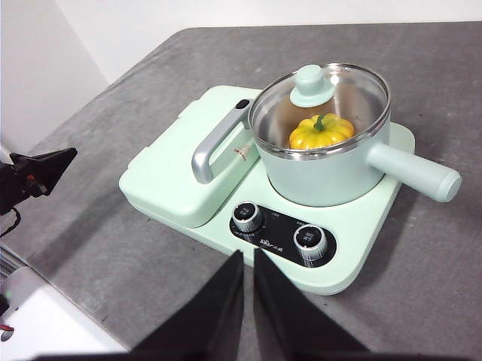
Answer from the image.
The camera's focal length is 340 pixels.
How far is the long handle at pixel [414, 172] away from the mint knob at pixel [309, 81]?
roughly 13 centimeters
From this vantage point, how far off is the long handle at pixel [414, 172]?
Approximately 32 centimeters.
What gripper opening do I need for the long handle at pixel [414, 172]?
It measures about 3 centimeters.
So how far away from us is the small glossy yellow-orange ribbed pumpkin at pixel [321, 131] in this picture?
The small glossy yellow-orange ribbed pumpkin at pixel [321, 131] sits about 41 centimeters away.
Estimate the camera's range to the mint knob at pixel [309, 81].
Close to 35 centimeters.
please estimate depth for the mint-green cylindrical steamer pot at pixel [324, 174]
I'd say 35 centimeters.
